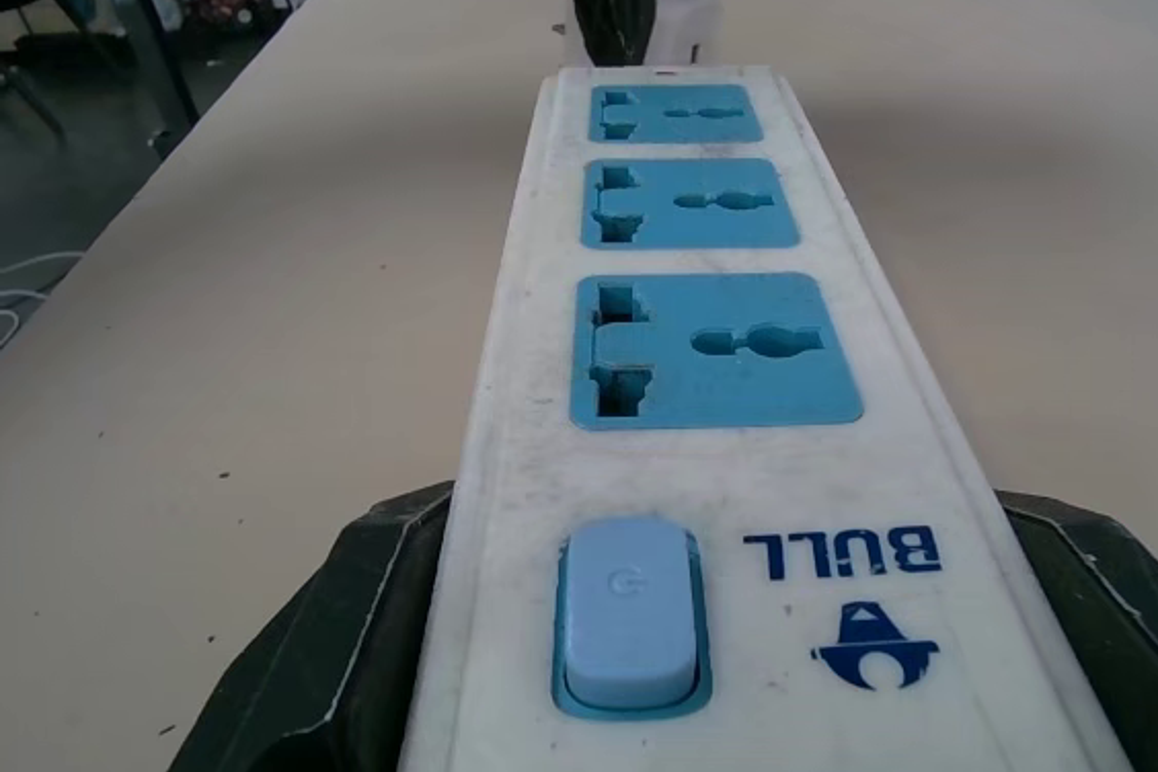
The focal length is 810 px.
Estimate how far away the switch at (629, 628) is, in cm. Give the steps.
Physical span ≈ 1.6 cm
Edges: (629, 518), (629, 709)
Span in the image = 709 - 518 = 191 px
Distance = focal length * physical span / span in the image = 810 * 1.6 / 191 = 6.8 cm
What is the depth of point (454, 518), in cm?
7.6
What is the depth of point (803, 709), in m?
0.062
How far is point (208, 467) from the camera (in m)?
0.160
